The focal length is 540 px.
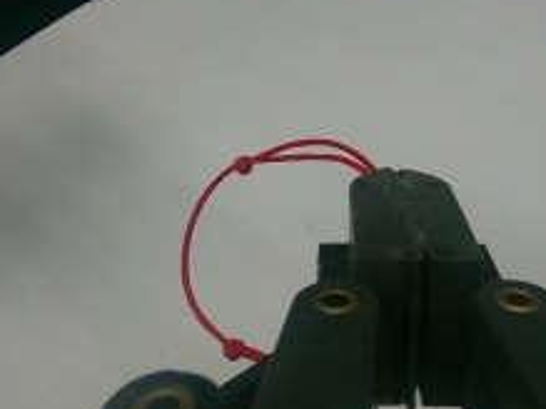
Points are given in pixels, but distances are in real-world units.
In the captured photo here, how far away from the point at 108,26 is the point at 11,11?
0.334ft

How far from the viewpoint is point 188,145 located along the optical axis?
0.931 ft

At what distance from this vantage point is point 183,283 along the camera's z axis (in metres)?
0.23

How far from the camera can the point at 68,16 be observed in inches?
15.98

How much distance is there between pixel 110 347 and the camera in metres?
0.22

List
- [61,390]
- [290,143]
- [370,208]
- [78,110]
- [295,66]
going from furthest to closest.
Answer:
[78,110]
[295,66]
[290,143]
[61,390]
[370,208]

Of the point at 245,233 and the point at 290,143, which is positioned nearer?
the point at 245,233

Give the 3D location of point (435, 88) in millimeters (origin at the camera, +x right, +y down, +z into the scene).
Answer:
(79, -57, 256)

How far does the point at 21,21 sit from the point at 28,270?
0.25 metres

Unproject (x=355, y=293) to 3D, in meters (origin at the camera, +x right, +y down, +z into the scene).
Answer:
(0.011, 0.012, 0.073)

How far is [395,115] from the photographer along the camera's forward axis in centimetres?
25.2

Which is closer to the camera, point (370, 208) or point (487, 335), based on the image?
point (487, 335)

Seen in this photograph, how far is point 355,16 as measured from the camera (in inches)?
12.21

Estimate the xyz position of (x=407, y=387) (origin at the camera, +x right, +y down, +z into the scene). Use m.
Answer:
(0.021, 0.028, 0.082)

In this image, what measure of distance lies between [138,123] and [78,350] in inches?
5.05

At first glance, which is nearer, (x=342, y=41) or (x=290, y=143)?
(x=290, y=143)

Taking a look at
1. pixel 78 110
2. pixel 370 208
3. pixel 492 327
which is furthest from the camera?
pixel 78 110

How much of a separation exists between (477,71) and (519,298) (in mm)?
212

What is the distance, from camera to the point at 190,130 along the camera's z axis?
28.9 cm

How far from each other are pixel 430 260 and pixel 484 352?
1.5 cm

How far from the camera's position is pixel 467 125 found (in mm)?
235

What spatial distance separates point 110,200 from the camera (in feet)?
0.91

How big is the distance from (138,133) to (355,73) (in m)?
0.12
